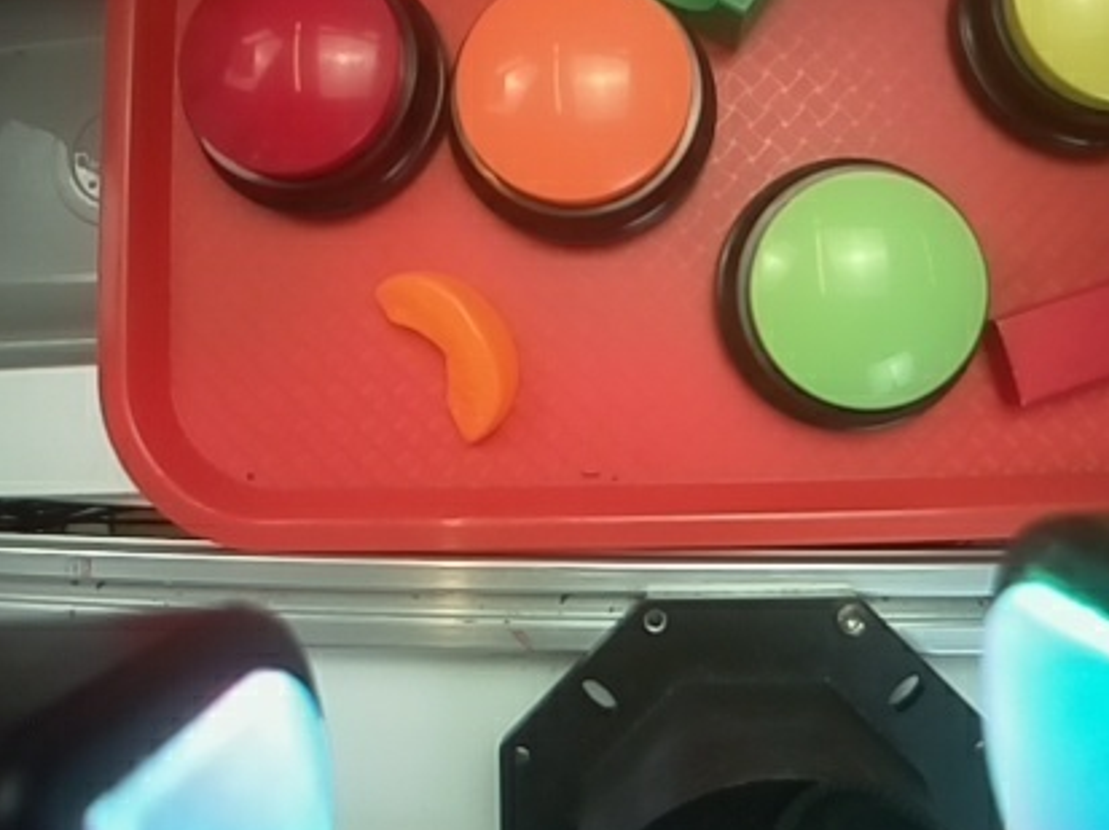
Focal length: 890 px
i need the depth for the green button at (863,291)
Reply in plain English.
From where the picture was taken, the green button at (863,291) is about 0.258 m away.
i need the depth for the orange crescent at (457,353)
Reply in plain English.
From where the picture was taken, the orange crescent at (457,353) is about 0.275 m away.
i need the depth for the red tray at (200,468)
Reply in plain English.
From where the picture was taken, the red tray at (200,468) is about 0.280 m away.
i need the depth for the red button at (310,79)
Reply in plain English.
From where the picture was taken, the red button at (310,79) is about 0.253 m away.
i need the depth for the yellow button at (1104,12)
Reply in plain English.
From where the picture was taken, the yellow button at (1104,12) is about 0.263 m away.
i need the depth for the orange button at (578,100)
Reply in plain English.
From where the picture was taken, the orange button at (578,100) is about 0.256 m away.
